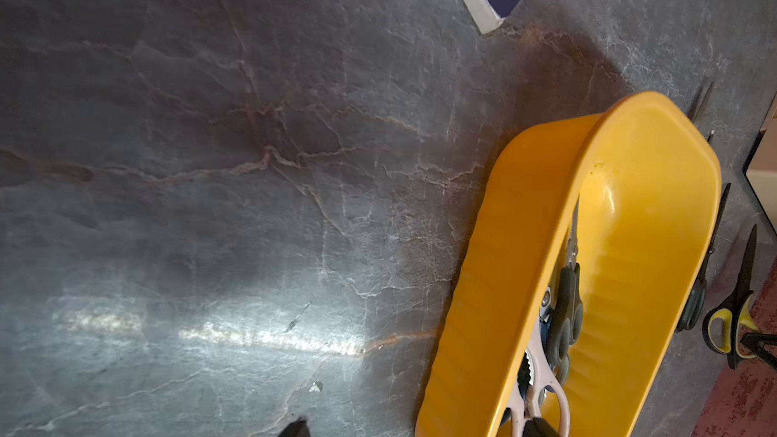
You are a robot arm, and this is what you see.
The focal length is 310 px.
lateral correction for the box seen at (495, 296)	right
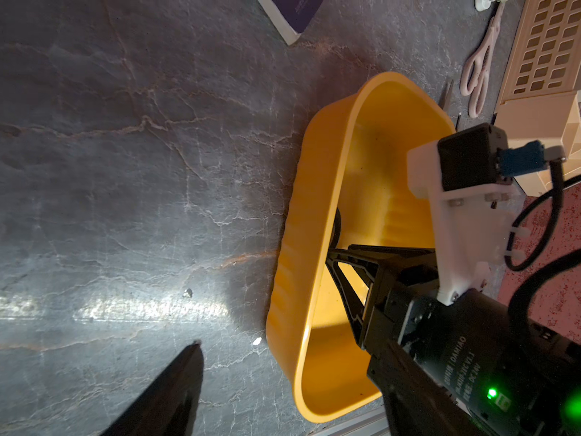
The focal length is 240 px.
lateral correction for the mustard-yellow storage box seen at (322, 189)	right
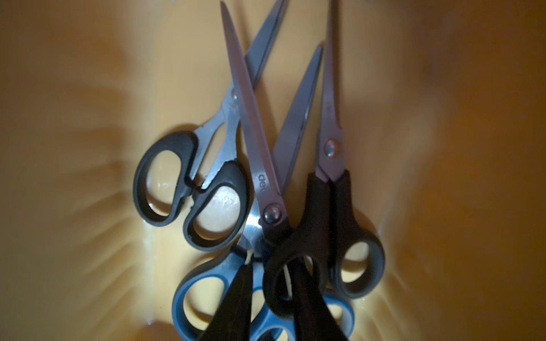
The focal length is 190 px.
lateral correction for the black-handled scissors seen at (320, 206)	right
